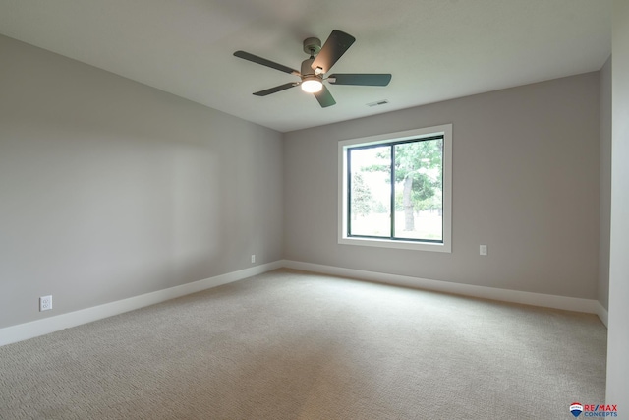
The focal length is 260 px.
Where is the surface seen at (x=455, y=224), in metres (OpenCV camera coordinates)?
(1.96, 0.20, 3.65)

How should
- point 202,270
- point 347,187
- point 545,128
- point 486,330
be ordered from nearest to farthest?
point 486,330 → point 545,128 → point 202,270 → point 347,187

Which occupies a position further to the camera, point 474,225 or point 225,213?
point 225,213

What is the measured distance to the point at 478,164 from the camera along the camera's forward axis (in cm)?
350

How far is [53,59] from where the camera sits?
8.30ft

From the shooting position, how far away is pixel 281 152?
5.27m

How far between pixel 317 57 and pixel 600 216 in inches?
134

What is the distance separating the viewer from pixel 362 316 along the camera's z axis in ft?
9.48

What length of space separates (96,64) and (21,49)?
54 cm

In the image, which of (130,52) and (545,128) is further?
(545,128)

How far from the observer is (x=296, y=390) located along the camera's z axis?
1705 mm

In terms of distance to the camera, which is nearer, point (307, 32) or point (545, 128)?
point (307, 32)

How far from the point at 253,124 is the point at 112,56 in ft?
7.40

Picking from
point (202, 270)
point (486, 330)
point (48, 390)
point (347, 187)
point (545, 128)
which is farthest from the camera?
point (347, 187)

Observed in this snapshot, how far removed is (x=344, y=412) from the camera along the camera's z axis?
1515 mm

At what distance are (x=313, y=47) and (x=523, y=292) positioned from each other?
3674 millimetres

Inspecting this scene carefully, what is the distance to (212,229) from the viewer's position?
157 inches

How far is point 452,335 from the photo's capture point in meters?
2.44

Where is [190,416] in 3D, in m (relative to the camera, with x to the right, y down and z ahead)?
(-0.71, 1.17, 1.50)

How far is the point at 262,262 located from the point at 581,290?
4.38 metres

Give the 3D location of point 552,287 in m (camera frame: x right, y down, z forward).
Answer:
(2.80, 0.91, 3.10)

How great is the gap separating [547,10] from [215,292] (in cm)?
444

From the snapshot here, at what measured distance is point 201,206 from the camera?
12.6ft
